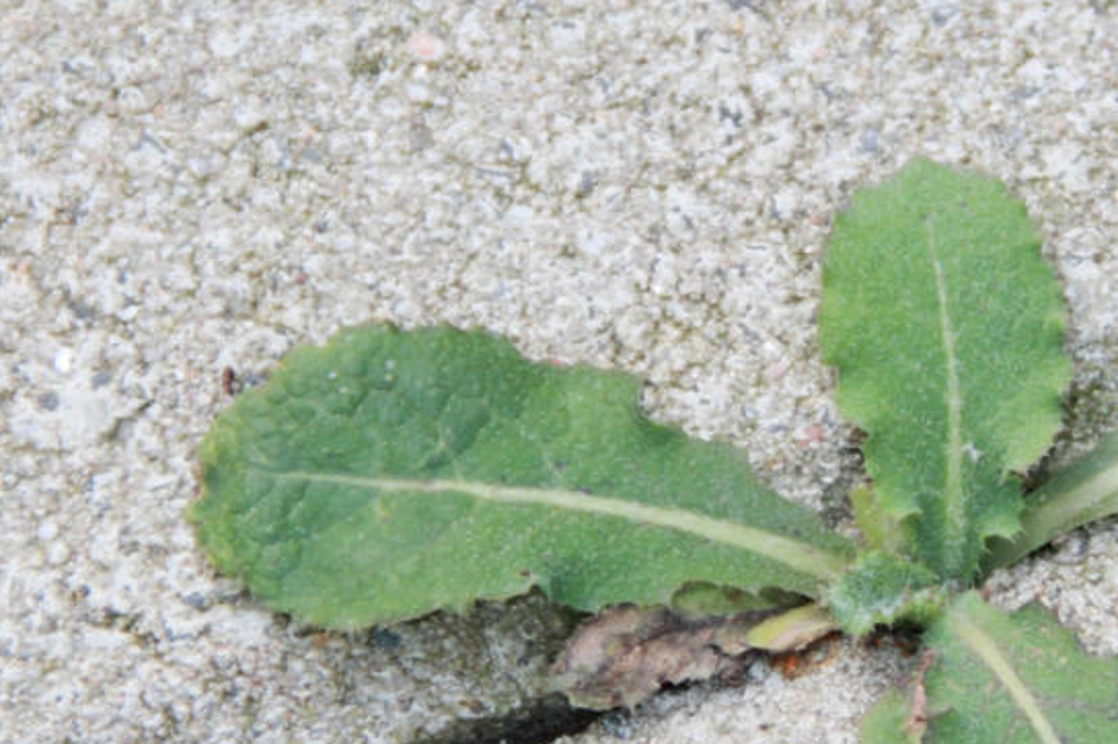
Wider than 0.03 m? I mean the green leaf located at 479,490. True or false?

False

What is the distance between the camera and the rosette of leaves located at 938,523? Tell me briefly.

Somewhere near 0.212 m.

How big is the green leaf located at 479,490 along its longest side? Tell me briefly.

Around 0.046 m, longest side.

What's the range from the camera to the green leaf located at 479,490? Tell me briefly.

0.209 m or so.

